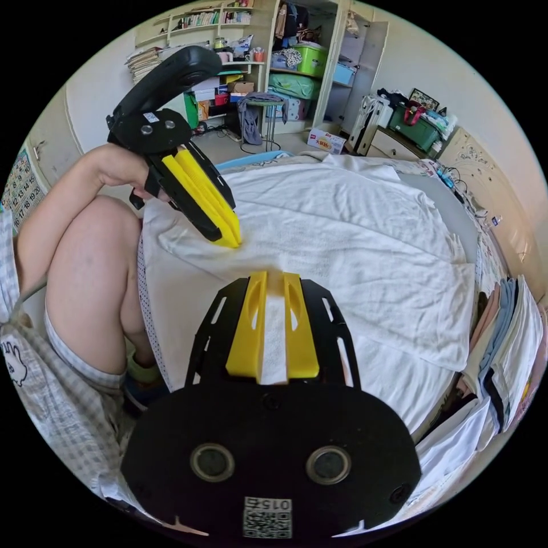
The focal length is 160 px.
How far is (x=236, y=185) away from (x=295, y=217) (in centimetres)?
17.1

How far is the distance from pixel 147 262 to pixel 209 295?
16.5 centimetres

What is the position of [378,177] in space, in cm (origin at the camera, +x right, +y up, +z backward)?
(39.5, 40.2, -48.1)

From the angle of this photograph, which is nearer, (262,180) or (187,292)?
(187,292)

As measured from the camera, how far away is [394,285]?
0.274 meters

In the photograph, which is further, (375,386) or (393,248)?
(393,248)

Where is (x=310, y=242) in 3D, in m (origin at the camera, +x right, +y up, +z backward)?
(0.063, 0.071, -0.291)

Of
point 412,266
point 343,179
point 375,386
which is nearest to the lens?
point 375,386

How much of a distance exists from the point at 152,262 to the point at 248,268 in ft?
0.618

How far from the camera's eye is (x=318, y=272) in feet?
0.873

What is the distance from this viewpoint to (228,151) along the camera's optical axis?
152.1 cm

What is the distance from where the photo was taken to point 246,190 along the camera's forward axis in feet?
1.103

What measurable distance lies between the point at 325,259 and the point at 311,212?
0.122 meters

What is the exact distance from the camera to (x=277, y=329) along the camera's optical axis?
22.0cm

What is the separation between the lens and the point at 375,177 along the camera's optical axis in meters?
0.475

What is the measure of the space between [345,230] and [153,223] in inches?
16.63

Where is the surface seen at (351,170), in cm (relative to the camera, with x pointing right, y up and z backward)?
(26.5, 39.1, -46.5)

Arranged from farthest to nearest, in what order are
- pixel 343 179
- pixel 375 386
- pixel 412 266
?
pixel 343 179, pixel 412 266, pixel 375 386

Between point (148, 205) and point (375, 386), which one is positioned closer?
point (375, 386)

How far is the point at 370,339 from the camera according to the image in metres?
0.227

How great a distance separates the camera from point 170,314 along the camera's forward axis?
0.213m

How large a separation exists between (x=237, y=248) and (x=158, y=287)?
0.150 meters

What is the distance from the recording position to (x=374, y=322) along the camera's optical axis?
23.9 cm
